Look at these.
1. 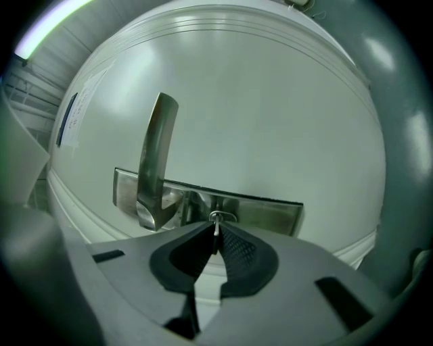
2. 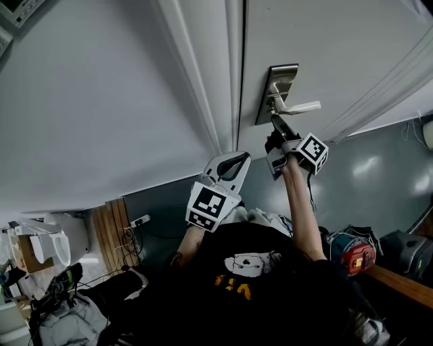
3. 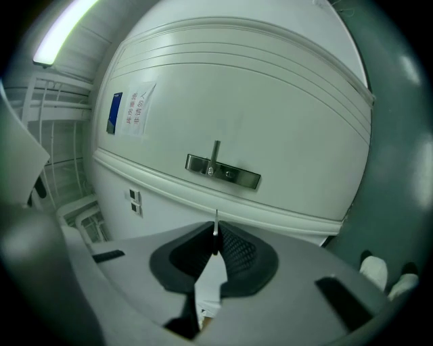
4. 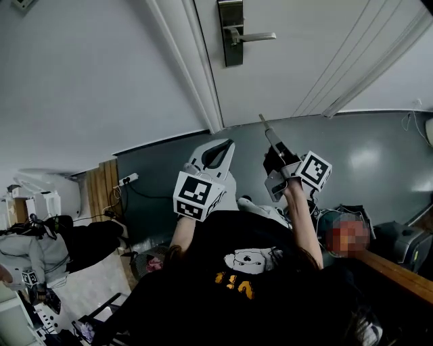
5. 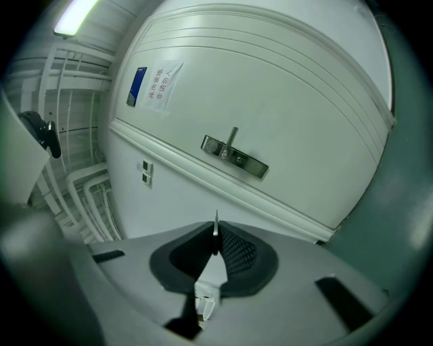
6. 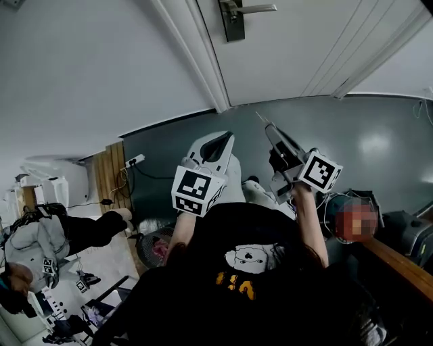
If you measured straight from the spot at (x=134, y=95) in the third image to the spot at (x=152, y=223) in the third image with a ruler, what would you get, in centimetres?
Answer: Just about 81.5 centimetres.
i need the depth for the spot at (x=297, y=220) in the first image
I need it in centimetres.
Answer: That's 12.7 centimetres.
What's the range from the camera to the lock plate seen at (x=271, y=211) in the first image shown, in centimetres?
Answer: Depth: 12.5 centimetres.
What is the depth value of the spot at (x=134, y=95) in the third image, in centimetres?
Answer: 40.6 centimetres, roughly.
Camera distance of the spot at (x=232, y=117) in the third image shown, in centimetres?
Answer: It's roughly 38.1 centimetres from the lens.
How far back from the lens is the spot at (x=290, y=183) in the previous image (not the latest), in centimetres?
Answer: Approximately 43.4 centimetres.
